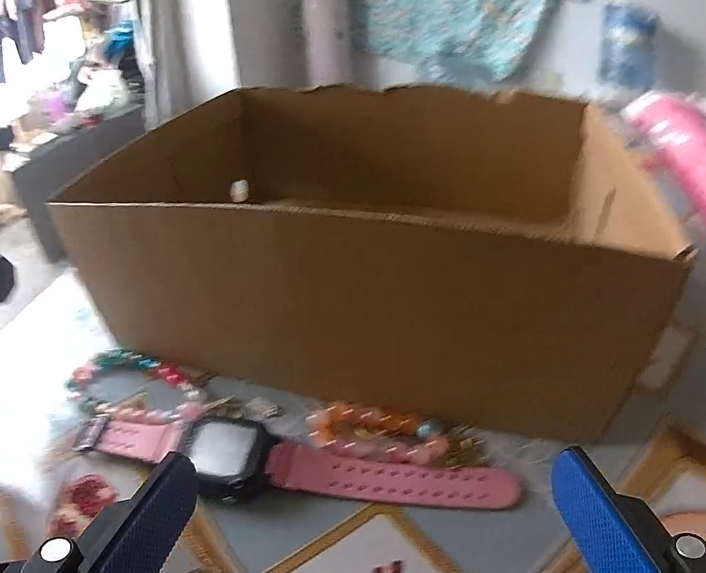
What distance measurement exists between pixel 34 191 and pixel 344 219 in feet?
4.728

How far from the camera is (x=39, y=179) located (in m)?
1.122

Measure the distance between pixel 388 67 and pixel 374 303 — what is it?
2.018 meters

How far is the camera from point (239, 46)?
1494 mm

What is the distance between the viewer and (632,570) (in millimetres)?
57

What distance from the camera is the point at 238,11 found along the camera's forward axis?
1.418 metres

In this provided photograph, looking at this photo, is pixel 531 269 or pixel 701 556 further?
pixel 531 269

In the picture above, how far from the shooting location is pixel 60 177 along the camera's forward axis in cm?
117.9

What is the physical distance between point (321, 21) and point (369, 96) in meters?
1.687

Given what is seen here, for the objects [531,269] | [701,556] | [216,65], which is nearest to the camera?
[701,556]

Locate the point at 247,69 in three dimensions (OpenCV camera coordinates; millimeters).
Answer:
(-422, -869, 1574)

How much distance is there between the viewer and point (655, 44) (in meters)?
1.264

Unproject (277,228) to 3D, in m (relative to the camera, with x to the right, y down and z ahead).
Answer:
(-0.029, -0.023, 0.168)

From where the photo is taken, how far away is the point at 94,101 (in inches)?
48.56

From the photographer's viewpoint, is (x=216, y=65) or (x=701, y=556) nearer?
(x=701, y=556)

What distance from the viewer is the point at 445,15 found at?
1661mm

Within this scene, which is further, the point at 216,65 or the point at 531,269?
the point at 216,65

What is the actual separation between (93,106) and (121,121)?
0.138m

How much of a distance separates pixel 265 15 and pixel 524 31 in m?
1.085

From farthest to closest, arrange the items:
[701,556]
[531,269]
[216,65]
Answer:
[216,65]
[531,269]
[701,556]

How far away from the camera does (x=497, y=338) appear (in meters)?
0.170

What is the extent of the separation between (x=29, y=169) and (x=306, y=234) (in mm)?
1410

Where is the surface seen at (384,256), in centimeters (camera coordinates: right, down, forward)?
(1.2, -1.1, 16.1)
